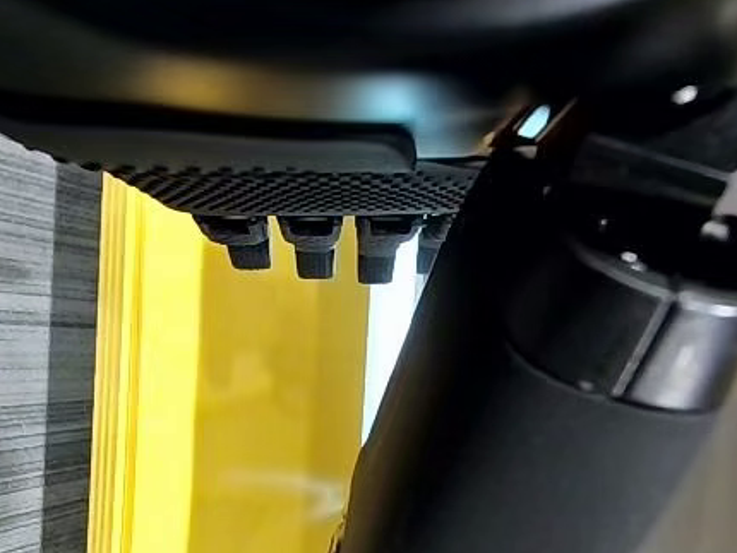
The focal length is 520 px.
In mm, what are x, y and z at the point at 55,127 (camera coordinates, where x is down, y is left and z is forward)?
(-17, 37, 61)

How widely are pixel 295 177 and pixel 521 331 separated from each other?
0.042m

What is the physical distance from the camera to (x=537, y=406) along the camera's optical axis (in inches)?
2.81

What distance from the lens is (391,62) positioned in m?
0.058

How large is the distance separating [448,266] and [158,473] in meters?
0.544

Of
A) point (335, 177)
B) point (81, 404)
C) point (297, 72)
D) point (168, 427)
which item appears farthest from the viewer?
point (81, 404)

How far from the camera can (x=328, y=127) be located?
6.6cm

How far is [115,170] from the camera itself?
0.079m

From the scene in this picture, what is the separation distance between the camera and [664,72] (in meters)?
0.057

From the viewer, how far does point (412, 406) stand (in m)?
0.084

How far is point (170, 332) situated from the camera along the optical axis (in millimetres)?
536

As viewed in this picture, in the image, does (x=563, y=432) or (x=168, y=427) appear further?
(x=168, y=427)

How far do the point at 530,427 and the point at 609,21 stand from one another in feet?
0.164

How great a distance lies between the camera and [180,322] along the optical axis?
546mm

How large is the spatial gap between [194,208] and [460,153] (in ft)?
0.178

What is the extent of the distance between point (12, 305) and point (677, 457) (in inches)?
24.81

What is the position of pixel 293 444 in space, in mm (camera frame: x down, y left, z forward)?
(233, 103, 697)

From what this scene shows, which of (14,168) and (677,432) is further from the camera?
(14,168)

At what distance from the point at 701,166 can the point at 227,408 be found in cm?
59.9

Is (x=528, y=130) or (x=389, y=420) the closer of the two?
(x=528, y=130)

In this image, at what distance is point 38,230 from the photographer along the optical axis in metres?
0.562

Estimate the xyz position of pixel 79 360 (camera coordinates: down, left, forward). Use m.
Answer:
(0.100, 0.342, 0.598)

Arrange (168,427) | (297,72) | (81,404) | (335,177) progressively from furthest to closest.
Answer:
1. (81,404)
2. (168,427)
3. (335,177)
4. (297,72)
